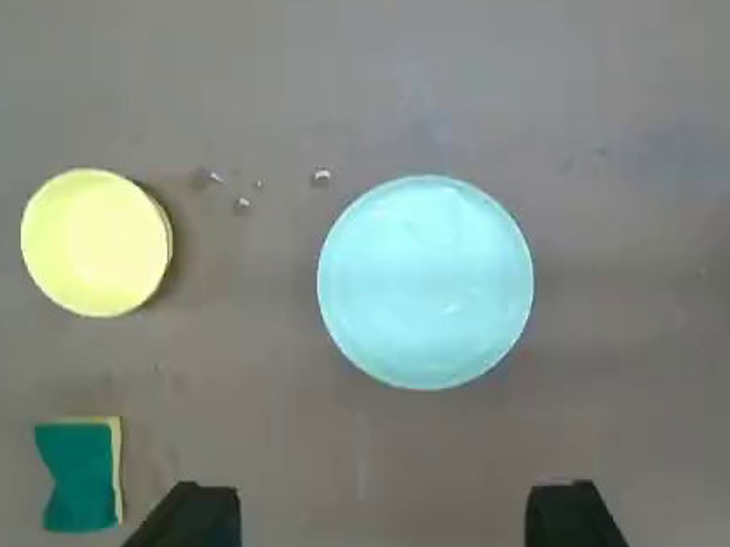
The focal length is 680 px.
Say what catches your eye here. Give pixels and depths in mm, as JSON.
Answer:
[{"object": "sponge", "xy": [79, 476], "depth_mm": 645}, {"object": "plate", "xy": [425, 281], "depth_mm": 587}, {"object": "yellow dish", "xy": [96, 241], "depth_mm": 606}]

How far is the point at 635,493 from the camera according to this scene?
1.973 ft

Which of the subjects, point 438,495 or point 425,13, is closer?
point 425,13

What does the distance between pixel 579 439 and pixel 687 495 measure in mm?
118

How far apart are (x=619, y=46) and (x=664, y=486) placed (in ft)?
1.303

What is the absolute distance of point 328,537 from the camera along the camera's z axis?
0.637m

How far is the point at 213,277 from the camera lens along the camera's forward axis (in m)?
0.607

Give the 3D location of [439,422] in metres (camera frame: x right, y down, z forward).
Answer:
(0.069, 0.136, 0.609)

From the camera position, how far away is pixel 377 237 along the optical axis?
585 mm

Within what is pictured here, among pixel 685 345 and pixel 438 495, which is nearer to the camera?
pixel 685 345

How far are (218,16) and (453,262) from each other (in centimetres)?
28.2

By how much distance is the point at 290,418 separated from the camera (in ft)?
2.040

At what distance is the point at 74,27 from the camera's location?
0.583 m

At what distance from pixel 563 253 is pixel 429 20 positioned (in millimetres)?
226

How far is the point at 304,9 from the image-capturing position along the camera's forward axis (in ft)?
1.844

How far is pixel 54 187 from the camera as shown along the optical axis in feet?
1.853

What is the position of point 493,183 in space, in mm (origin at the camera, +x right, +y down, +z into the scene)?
(111, -76, 569)
